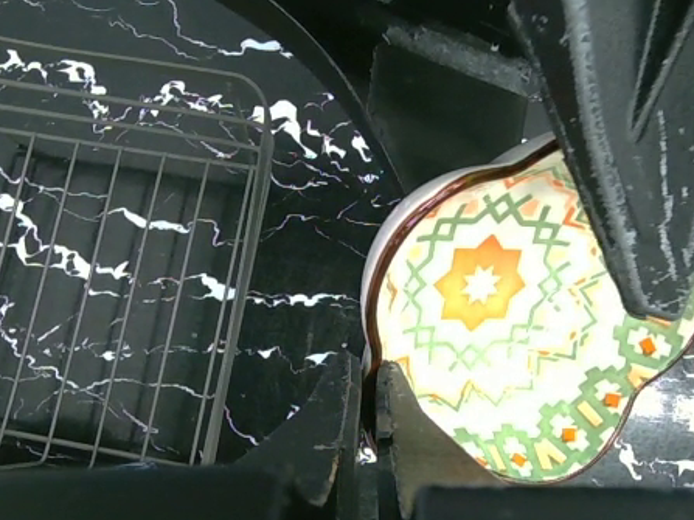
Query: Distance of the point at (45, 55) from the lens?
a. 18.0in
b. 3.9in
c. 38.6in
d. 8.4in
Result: a.
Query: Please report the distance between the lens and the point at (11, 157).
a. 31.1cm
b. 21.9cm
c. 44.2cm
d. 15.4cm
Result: c.
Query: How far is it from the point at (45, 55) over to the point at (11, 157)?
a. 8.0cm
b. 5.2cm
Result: a.
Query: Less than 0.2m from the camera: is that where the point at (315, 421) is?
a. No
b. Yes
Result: b.
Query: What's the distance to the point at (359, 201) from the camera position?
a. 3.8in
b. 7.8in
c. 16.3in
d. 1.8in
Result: c.
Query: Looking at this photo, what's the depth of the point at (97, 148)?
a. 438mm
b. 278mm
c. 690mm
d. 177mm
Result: a.
